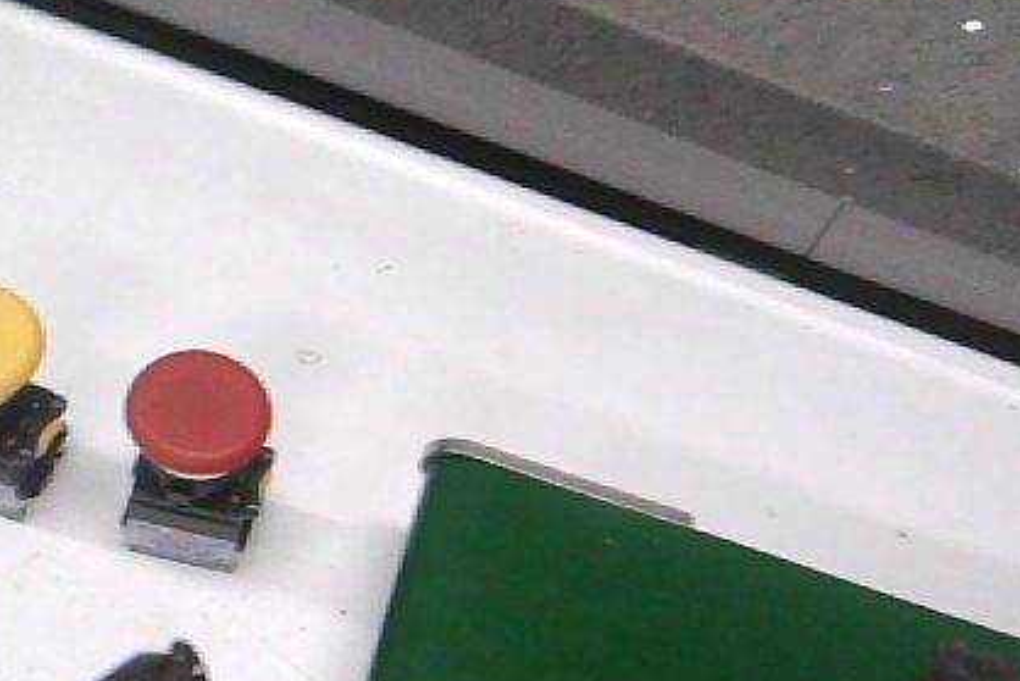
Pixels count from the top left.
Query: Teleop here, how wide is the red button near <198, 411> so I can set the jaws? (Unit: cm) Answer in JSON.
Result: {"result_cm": 3.6}
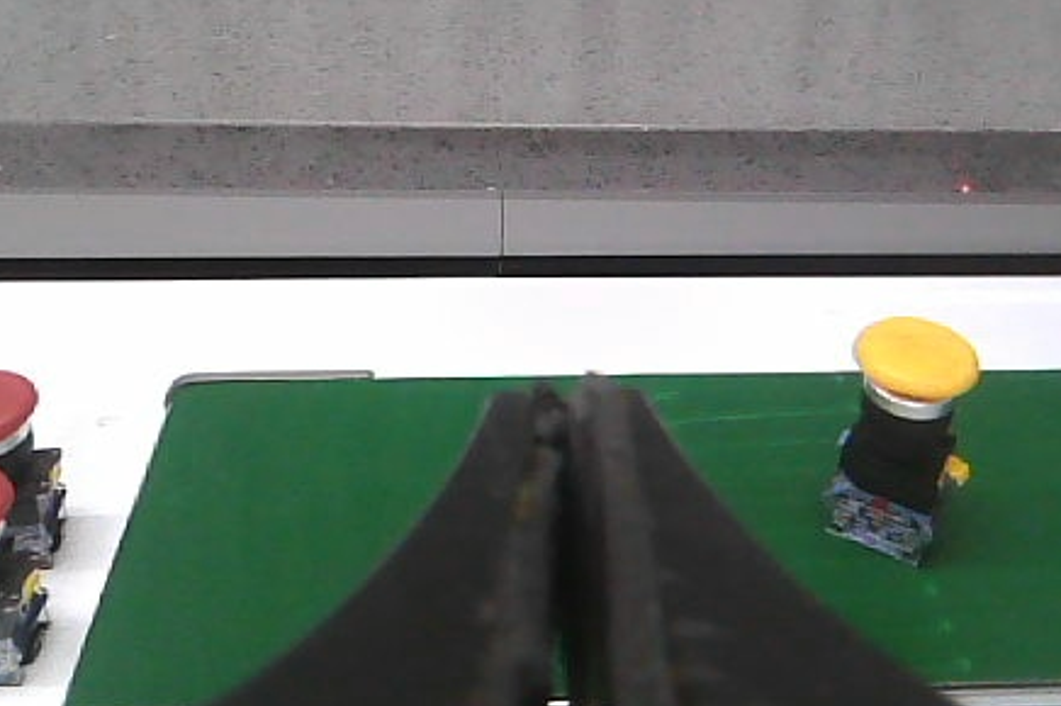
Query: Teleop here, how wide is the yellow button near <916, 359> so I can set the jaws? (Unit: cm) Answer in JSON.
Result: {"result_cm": 3.8}
